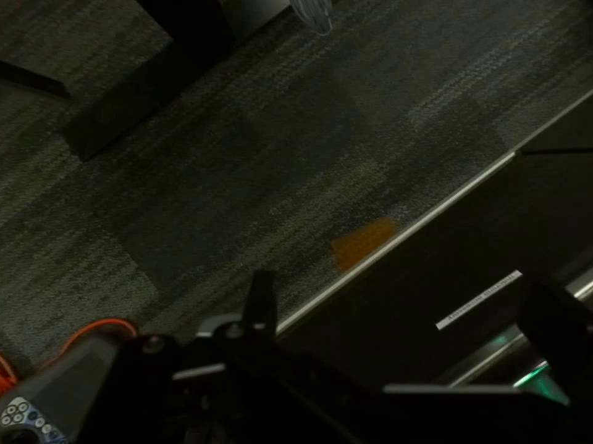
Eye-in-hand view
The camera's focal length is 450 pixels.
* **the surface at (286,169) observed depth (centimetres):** 88.6
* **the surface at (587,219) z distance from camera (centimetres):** 39.8
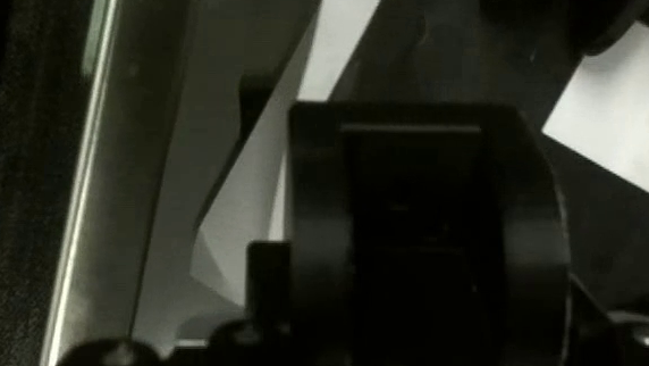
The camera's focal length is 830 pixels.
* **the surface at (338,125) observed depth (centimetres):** 15.1
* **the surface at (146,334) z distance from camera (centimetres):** 24.4
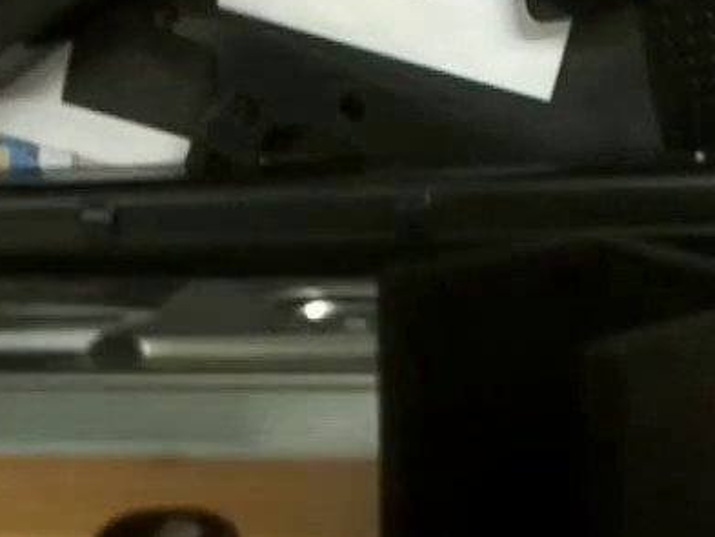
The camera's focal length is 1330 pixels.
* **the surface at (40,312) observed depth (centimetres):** 32.3
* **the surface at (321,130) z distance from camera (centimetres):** 40.9
